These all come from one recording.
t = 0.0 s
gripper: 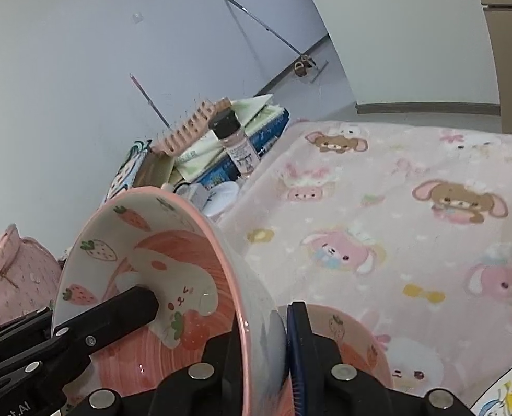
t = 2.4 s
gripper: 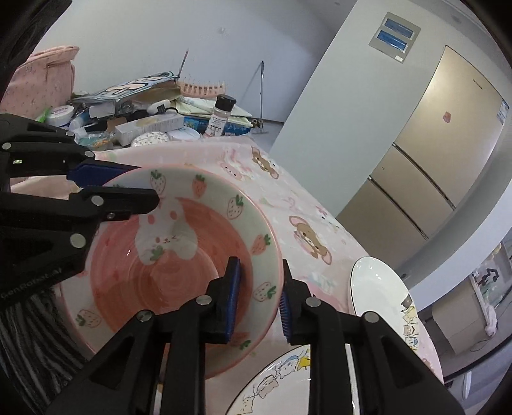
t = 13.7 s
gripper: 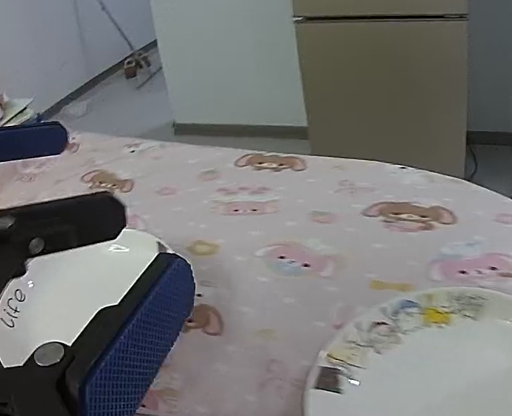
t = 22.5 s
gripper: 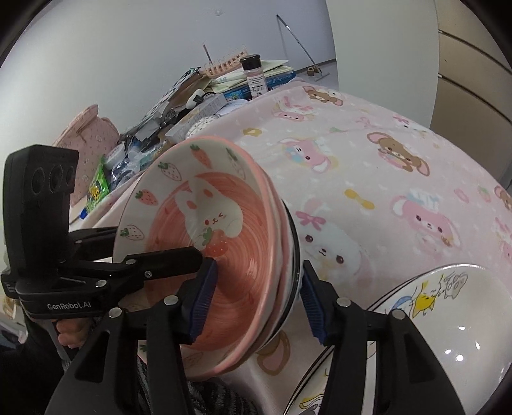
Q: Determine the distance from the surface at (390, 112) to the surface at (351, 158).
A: 0.174 m or so.
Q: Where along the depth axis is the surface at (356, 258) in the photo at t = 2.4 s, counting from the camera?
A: 0.328 m, roughly.
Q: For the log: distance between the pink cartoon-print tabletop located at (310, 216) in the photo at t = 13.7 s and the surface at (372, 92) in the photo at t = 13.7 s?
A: Roughly 0.944 m in a straight line.
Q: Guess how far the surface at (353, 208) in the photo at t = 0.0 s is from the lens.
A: 0.331 m.
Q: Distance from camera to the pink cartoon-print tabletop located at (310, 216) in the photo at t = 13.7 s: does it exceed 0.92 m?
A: No
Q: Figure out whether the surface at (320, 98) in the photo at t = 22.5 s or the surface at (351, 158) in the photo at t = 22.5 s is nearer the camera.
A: Closer: the surface at (351, 158) in the photo at t = 22.5 s
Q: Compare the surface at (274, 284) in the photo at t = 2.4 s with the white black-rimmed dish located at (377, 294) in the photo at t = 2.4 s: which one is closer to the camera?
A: That's the surface at (274, 284) in the photo at t = 2.4 s.
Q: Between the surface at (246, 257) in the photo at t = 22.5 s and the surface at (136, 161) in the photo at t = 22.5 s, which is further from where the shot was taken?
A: The surface at (136, 161) in the photo at t = 22.5 s is the more distant one.
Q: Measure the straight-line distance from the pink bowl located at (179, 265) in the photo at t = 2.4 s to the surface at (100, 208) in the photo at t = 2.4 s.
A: Close to 0.082 m.
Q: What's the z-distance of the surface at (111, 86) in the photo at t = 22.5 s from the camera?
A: Estimated at 1.239 m.
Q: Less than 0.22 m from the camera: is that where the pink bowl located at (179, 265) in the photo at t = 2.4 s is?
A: Yes
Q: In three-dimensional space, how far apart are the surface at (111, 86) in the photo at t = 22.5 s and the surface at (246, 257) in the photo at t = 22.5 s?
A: Just about 2.199 m.
